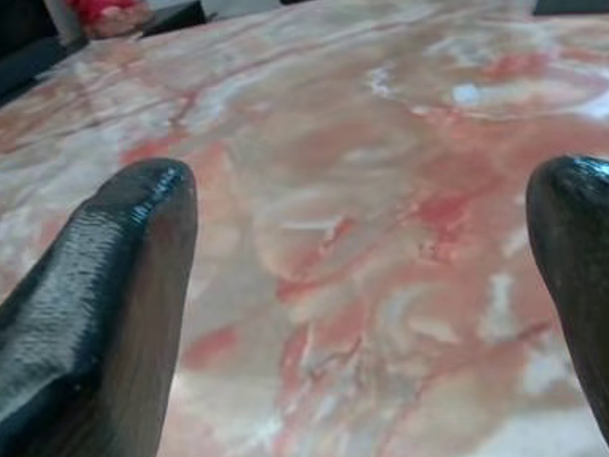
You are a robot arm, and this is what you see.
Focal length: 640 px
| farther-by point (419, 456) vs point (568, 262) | 4.6 inches |
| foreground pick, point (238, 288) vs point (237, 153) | Point (238, 288) |
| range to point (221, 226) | 14.4 inches |
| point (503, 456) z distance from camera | 7.8 inches |
